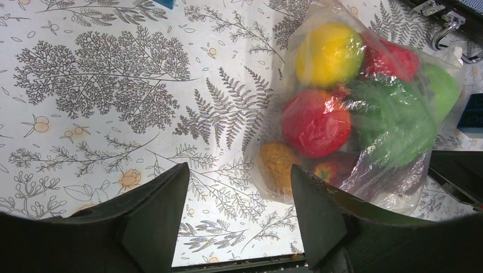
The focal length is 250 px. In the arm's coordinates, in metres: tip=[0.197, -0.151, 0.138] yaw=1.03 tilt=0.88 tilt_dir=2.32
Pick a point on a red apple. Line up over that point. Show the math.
Red apple: pixel (316, 116)
Going straight down, the gripper lands at: (203, 151)
Offset right in the image ≈ 0.093 m
Offset up in the image ≈ 0.037 m
Image right, in the arm's axes = (cos(yaw), sin(yaw)) = (cos(1.03), sin(1.03)) = (0.515, 0.857)
Image up, in the arm's axes = (-sin(yaw), cos(yaw)) = (-0.857, 0.515)
Move = offset right · image right + offset up · image up = 0.093 · (0.515, 0.857) + 0.037 · (-0.857, 0.515) = (0.016, 0.099) m
New position = tip + move = (0.197, -0.151) + (0.016, 0.099) = (0.213, -0.052) m
Distance to move = √(0.016² + 0.099²) = 0.100 m
Lined up already (within 0.02 m)? 0.100 ≥ 0.02, so no
